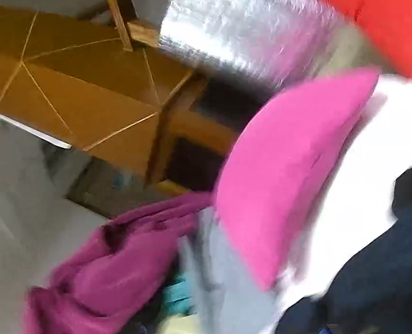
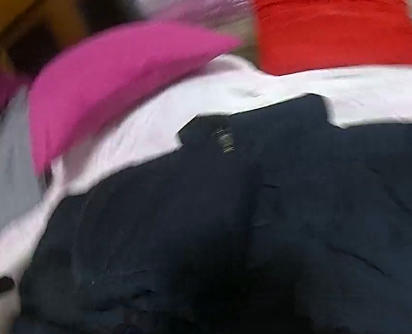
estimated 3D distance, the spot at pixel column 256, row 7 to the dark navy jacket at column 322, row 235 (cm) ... 69
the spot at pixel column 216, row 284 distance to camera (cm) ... 19
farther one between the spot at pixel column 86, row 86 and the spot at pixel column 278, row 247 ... spot at pixel column 86, row 86
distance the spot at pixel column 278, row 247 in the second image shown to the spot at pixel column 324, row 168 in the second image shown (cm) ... 9
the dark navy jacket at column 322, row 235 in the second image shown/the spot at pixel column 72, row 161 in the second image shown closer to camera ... dark navy jacket at column 322, row 235 in the second image shown
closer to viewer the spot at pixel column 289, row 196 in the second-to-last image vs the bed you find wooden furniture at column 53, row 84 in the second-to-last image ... spot at pixel column 289, row 196 in the second-to-last image
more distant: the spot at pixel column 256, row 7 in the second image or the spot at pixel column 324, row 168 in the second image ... spot at pixel column 256, row 7 in the second image
